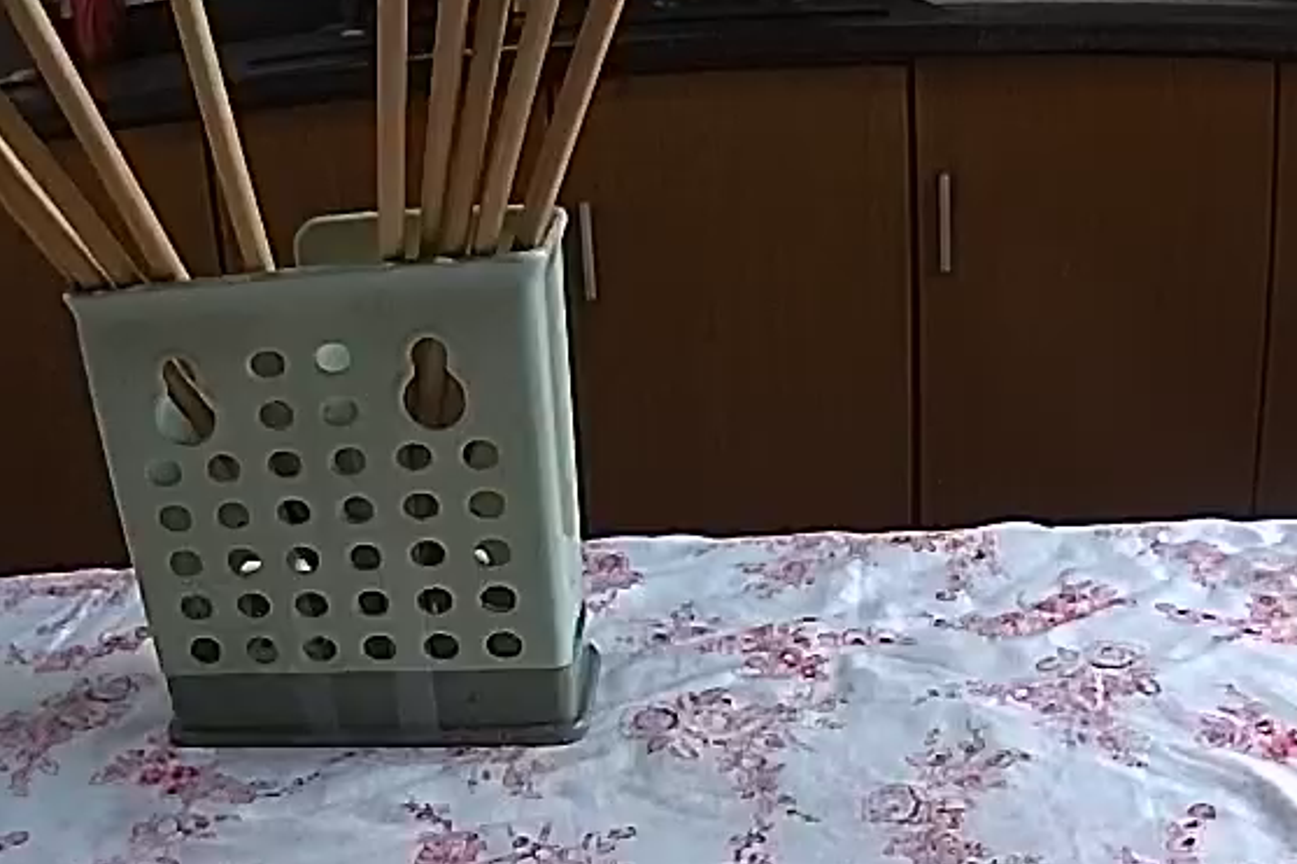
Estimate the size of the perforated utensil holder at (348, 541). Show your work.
True size ≈ 15.6 cm
Edges: (312, 223), (353, 743)
Size in pixels = √((353 - 312)² + (743 - 223)²) = 522 px
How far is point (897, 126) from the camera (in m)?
1.432
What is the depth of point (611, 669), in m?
0.453
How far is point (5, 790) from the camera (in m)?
0.403
